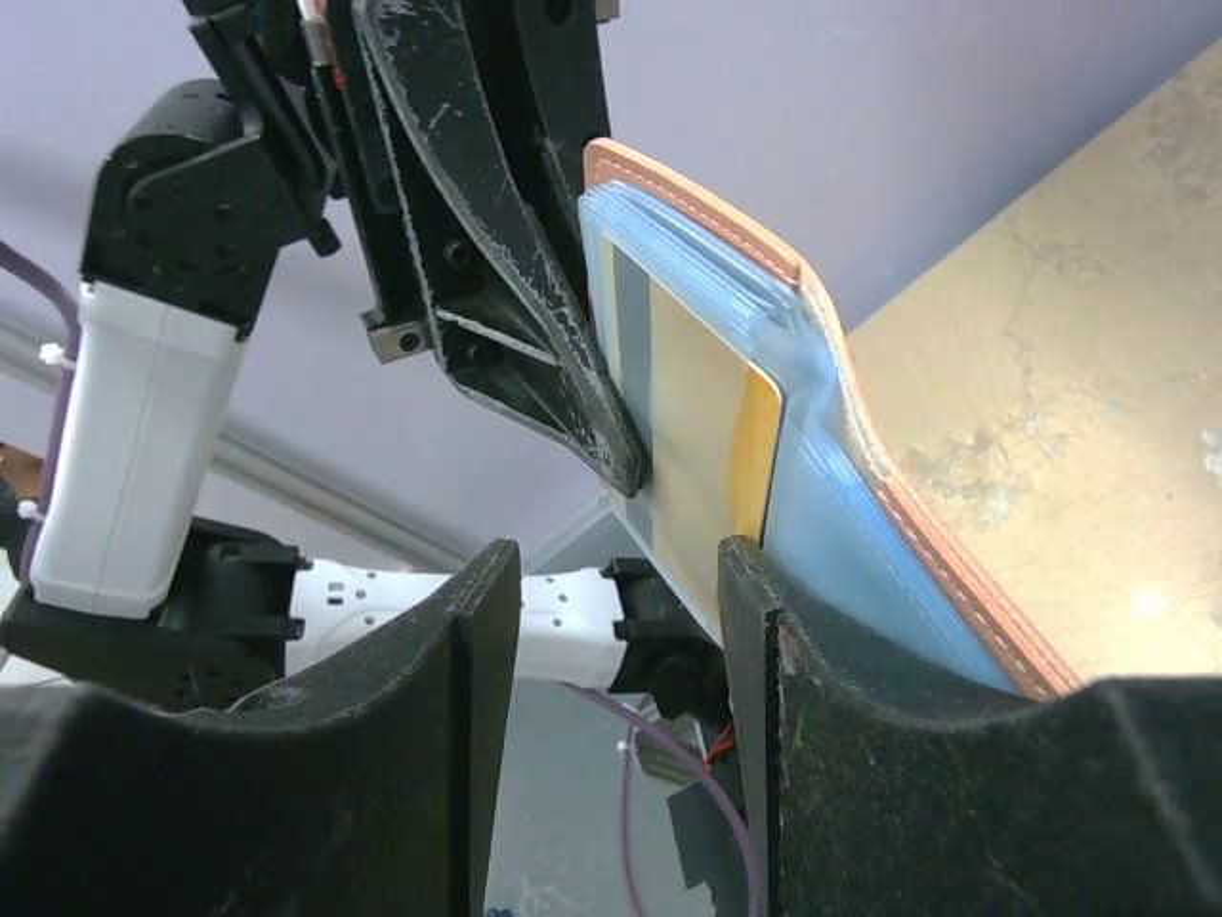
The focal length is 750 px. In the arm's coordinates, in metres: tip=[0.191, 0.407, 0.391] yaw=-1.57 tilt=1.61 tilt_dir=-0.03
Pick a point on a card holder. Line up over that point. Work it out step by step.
Card holder: pixel (676, 256)
Going straight down, the gripper lands at: (1149, 890)
Gap right in the picture ≈ 0.042 m (measured in the arm's xy plane; from this camera angle, the point appears left of the landing spot)
Gap up in the picture ≈ 0.026 m
Picture right, in the arm's axes = (cos(yaw), sin(yaw)) = (cos(-1.57), sin(-1.57)) = (0.001, -1.000)
Picture up, in the arm's axes = (-sin(yaw), cos(yaw)) = (1.000, 0.001)
Move = gap right * picture right + gap up * picture up = 0.042 * (0.001, -1.000) + 0.026 * (1.000, 0.001) = (0.026, -0.042) m
Target = tip + move = (0.191, 0.407) + (0.026, -0.042) = (0.217, 0.365) m
Distance to move = sqrt(0.026^2 + (-0.042)^2) = 0.049 m
Lined up to begin with (within 0.02 m)? 0.049 >= 0.02, so no
